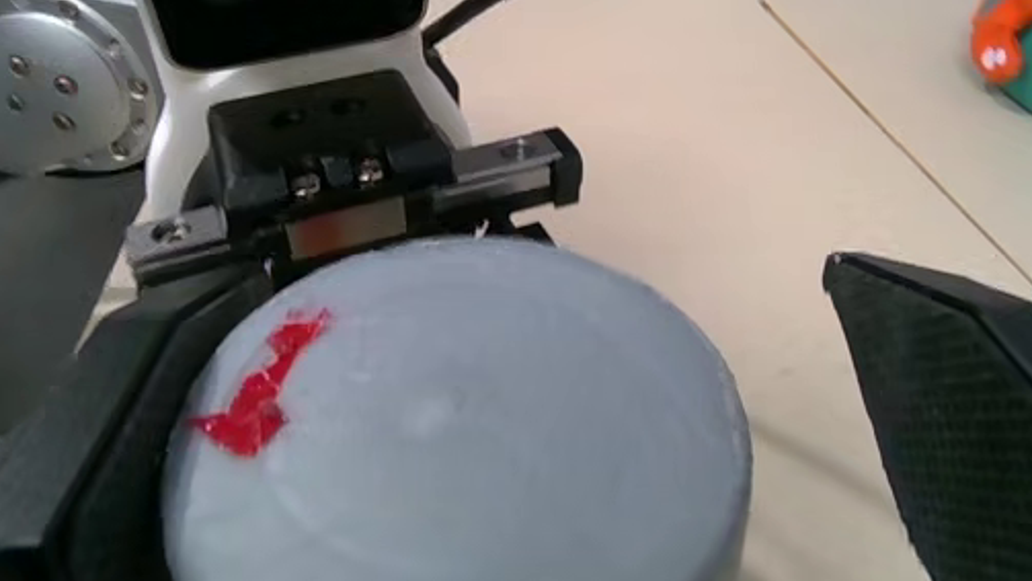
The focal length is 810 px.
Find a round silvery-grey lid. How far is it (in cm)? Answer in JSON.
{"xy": [460, 458], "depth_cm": 6.5}
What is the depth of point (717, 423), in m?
0.069
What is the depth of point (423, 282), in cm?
7.8
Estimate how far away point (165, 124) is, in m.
0.146
